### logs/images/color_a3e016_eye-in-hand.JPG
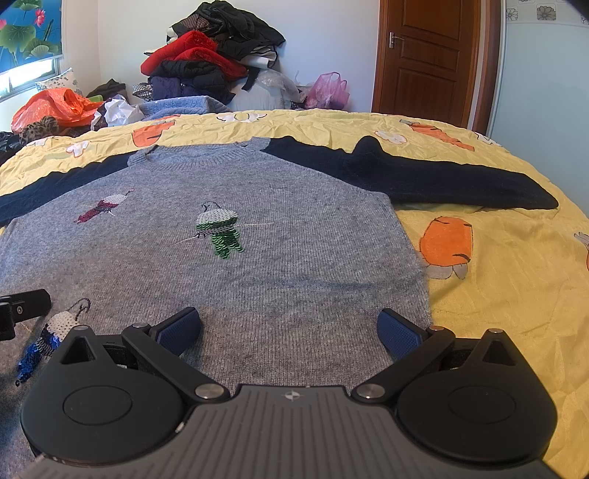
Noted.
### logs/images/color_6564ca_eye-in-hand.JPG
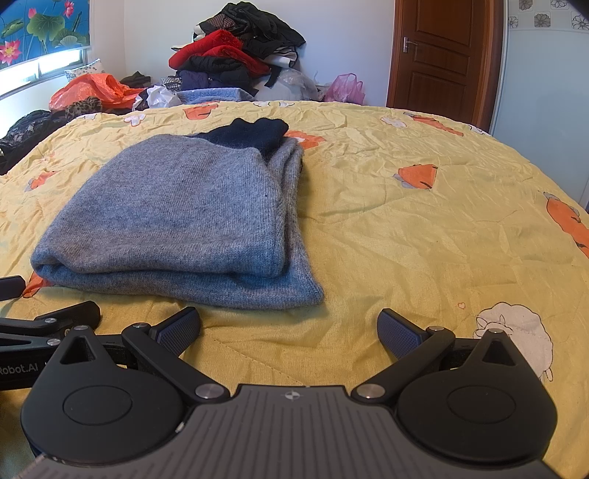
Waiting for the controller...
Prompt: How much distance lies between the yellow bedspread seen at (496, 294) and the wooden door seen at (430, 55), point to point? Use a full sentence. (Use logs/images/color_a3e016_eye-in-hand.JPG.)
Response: Going straight from the yellow bedspread seen at (496, 294) to the wooden door seen at (430, 55) covers 236.3 cm.

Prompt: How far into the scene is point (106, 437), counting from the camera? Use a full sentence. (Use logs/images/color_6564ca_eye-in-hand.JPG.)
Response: The camera sees point (106, 437) at a depth of 3.4 cm.

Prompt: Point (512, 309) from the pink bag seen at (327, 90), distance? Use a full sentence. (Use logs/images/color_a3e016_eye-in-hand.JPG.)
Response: From point (512, 309) to the pink bag seen at (327, 90) it is 192.4 cm.

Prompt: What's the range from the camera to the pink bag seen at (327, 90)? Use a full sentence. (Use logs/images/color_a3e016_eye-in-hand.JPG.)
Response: Measured from the camera, the pink bag seen at (327, 90) is 168.9 cm away.

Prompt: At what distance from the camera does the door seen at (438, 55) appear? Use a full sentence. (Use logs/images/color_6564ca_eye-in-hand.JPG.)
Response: The door seen at (438, 55) lies at roughly 164.7 cm from the camera.

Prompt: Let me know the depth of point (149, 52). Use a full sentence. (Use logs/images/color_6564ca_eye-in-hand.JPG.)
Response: The estimated depth of point (149, 52) from the camera is 197.6 cm.

